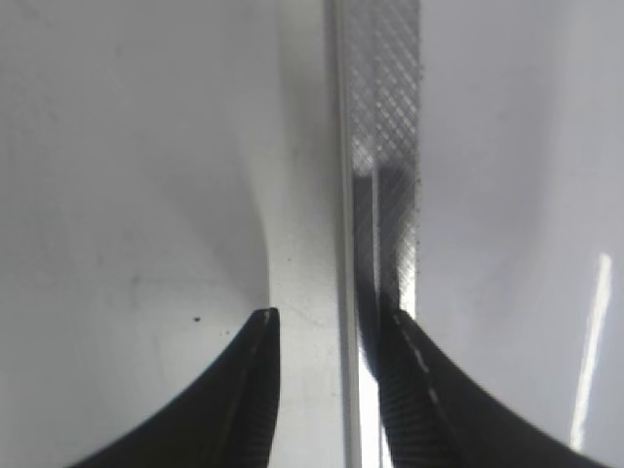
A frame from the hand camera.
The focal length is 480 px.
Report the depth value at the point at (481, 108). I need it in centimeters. 11.4
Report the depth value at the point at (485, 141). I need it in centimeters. 11.6
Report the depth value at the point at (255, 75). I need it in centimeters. 11.0
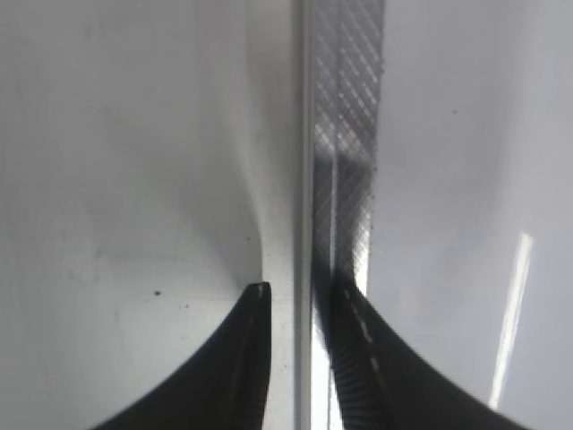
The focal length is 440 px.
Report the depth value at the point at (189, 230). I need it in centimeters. 11.6
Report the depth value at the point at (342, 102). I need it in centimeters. 10.1
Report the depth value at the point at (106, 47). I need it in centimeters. 9.7
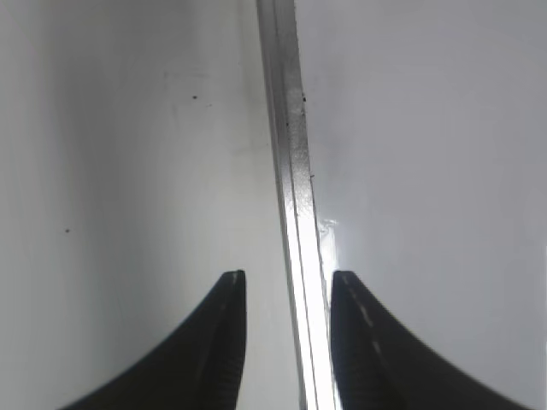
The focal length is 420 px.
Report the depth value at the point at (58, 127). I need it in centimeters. 23.3
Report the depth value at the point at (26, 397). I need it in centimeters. 25.1
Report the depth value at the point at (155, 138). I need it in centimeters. 23.6
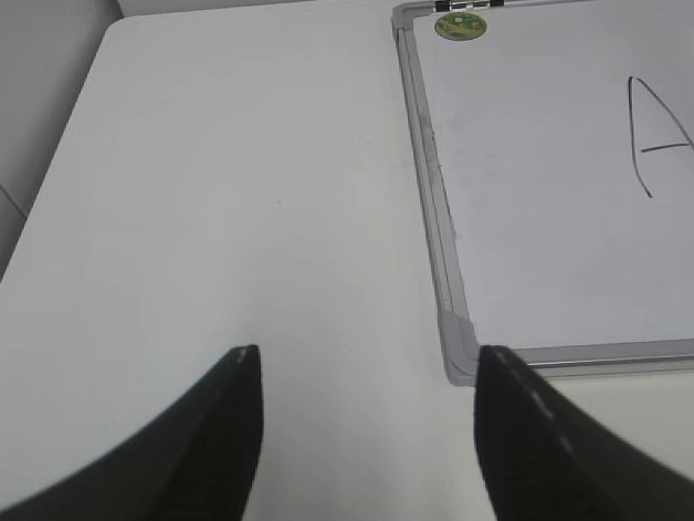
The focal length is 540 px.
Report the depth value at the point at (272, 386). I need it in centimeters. 36.8
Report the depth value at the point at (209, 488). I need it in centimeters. 8.7
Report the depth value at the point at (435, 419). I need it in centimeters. 34.7
